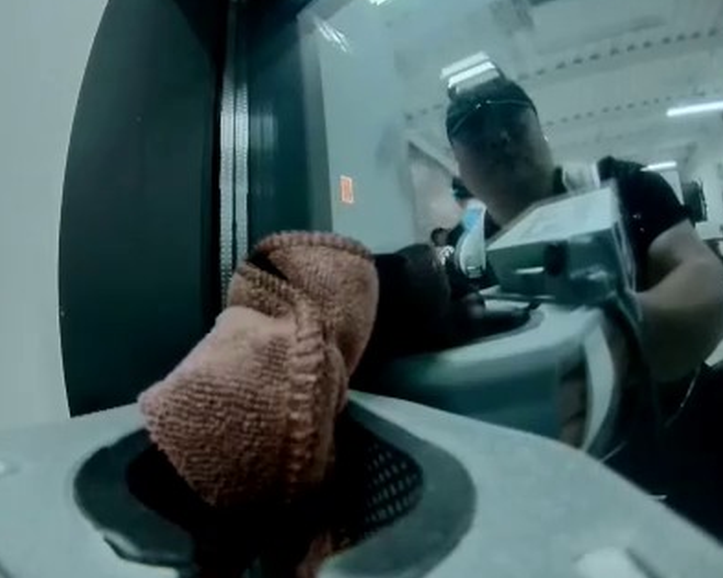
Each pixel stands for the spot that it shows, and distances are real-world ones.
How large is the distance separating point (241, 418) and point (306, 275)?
4.1 centimetres

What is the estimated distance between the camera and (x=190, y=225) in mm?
152

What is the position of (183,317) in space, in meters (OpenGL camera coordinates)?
(-0.111, -0.022, -0.152)

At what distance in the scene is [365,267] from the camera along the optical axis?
8.6cm

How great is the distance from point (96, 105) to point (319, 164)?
195mm

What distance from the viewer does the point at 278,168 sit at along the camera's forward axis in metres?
0.206

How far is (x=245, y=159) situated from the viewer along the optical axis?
0.178 metres

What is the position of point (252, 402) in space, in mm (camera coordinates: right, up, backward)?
(-25, -28, -63)

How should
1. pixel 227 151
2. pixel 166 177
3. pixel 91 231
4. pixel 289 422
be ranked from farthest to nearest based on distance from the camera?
pixel 227 151
pixel 166 177
pixel 91 231
pixel 289 422

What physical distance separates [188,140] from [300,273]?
0.151 metres

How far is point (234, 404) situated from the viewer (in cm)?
6.1

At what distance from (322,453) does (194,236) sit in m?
0.150

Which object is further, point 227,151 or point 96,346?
point 227,151

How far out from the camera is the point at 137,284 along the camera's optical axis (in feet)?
0.416

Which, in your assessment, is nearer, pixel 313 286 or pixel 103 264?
pixel 313 286

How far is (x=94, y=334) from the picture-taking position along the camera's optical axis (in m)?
0.108

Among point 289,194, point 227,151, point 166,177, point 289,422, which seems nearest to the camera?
point 289,422

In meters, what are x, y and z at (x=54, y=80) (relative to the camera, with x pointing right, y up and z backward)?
(-0.174, 0.122, -0.069)

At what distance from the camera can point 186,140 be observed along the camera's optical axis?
5.64 inches

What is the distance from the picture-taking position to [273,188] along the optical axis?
0.202 metres

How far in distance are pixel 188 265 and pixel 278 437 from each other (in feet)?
0.446

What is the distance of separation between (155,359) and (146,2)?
0.865ft

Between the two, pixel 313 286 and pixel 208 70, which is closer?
pixel 313 286
